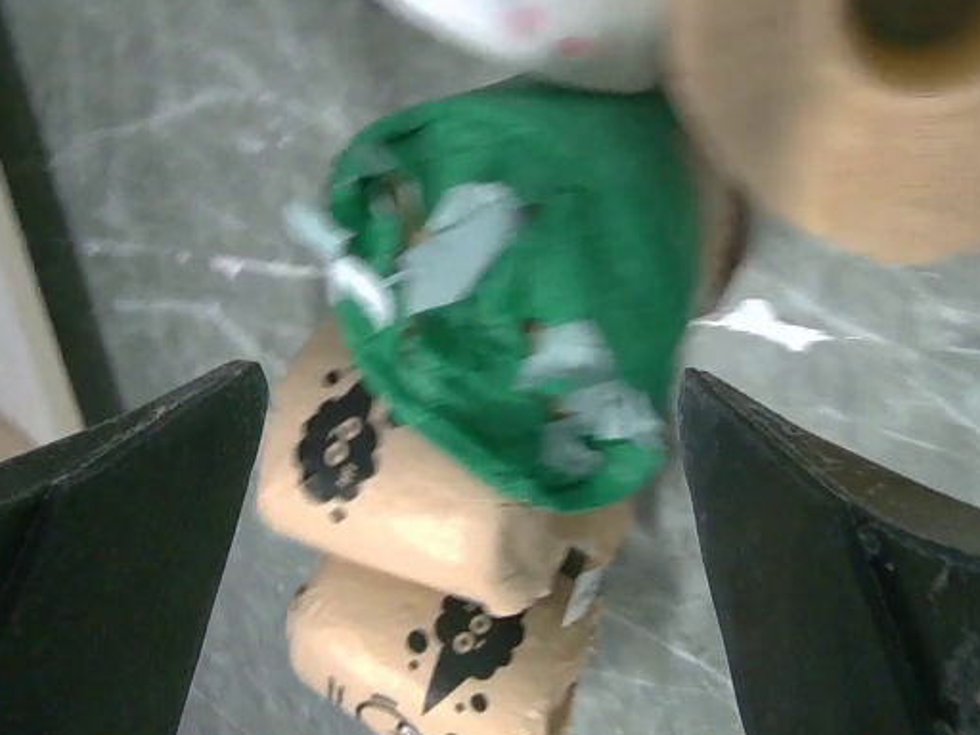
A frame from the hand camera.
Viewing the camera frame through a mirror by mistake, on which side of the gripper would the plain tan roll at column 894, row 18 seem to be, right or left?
Left.
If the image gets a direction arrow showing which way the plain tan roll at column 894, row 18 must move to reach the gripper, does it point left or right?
Left.
